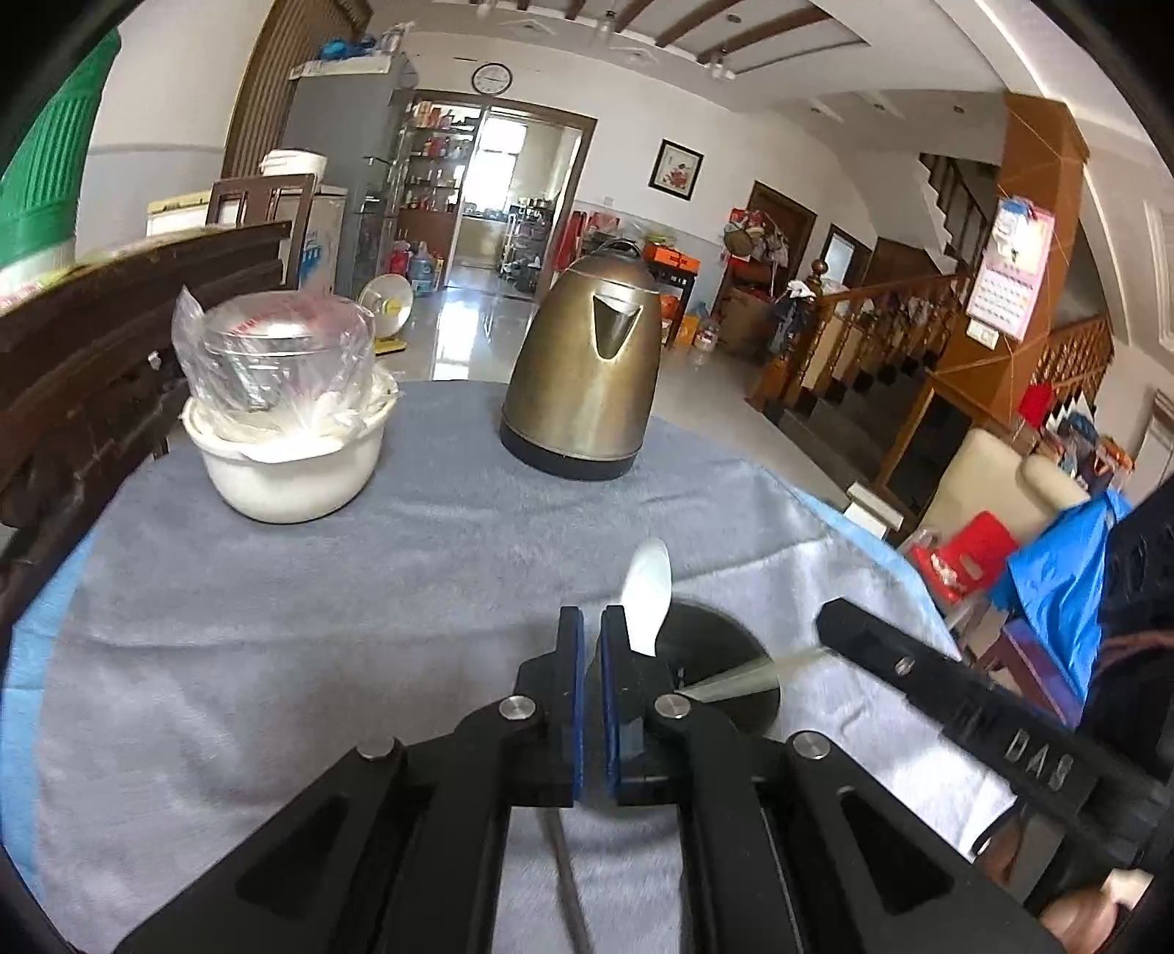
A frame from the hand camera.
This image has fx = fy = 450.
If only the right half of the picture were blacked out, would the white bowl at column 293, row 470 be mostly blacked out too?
no

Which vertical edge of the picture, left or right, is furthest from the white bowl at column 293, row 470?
right

